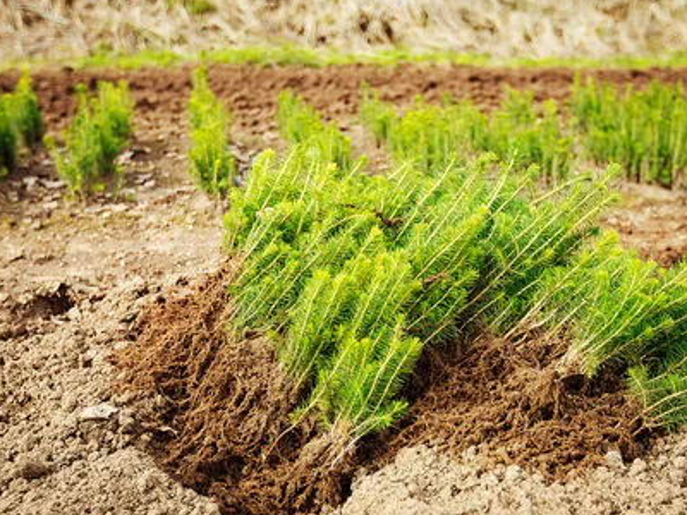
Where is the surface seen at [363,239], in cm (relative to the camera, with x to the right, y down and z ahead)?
(6, -6, 222)

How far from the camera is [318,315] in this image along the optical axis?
1.97 meters

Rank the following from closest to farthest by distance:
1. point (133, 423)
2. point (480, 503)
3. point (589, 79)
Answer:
point (480, 503), point (133, 423), point (589, 79)

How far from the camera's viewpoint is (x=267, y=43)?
10.2 meters

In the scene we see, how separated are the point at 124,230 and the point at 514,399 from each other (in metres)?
2.28

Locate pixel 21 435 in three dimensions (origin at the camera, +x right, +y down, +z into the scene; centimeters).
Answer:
(-90, 50, 205)

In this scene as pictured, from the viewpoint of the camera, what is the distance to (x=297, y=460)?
205 cm

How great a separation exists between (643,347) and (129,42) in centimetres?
918

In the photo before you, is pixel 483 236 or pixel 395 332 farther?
pixel 483 236

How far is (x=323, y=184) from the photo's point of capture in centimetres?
229

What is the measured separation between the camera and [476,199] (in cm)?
232

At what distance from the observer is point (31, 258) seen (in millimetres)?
3259

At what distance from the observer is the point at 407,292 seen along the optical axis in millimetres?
1895

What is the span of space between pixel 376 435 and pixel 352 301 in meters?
0.41

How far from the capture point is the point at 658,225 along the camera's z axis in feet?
12.9

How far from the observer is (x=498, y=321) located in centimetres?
222

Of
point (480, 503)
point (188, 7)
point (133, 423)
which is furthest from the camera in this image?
point (188, 7)

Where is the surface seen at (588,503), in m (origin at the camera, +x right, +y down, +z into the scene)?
(0.60, 0.61, 1.72)

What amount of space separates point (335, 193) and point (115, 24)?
8862 mm

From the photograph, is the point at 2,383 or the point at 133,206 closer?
the point at 2,383

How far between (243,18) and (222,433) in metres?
9.70

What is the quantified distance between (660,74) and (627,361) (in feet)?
21.2

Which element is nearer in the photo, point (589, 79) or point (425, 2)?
point (589, 79)
